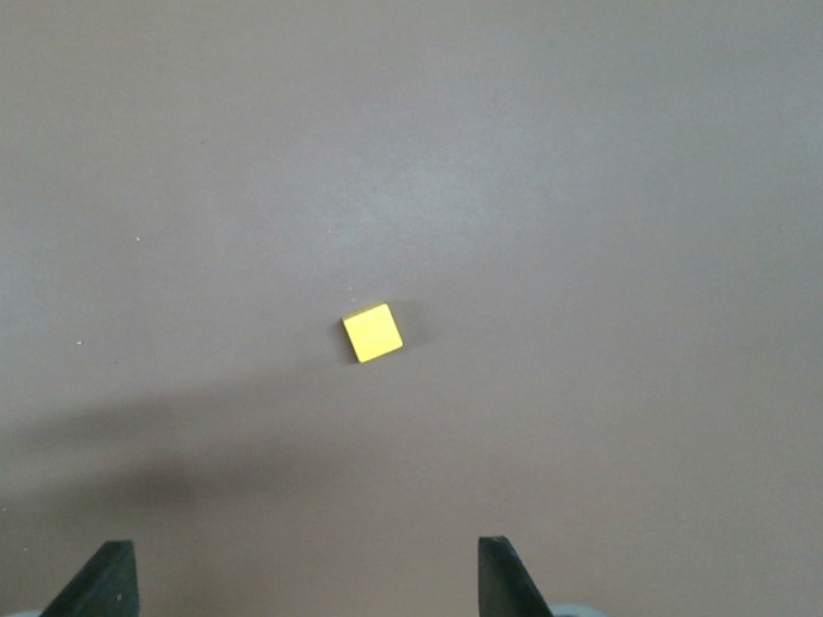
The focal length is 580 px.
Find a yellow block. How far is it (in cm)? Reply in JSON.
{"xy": [374, 334], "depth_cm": 66.1}
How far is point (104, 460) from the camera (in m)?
0.680
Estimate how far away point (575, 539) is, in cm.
70.3
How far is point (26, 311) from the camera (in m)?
0.662
